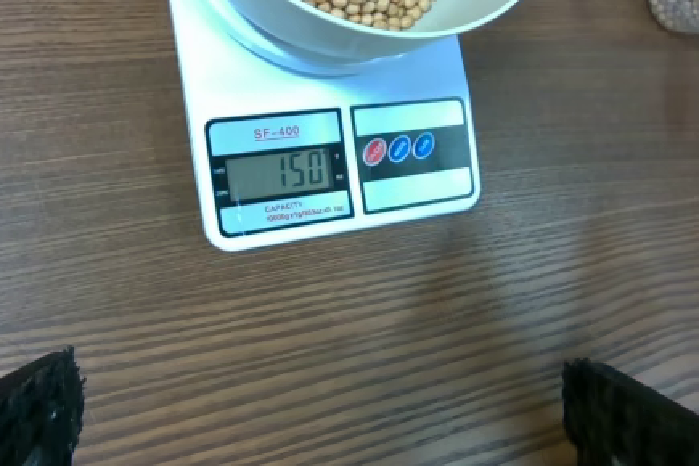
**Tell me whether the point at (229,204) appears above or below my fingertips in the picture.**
Above.

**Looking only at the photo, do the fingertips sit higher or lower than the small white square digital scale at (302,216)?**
Lower.

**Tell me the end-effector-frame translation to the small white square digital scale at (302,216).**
0.6 inches left, 1.9 inches down, 6.1 inches forward.

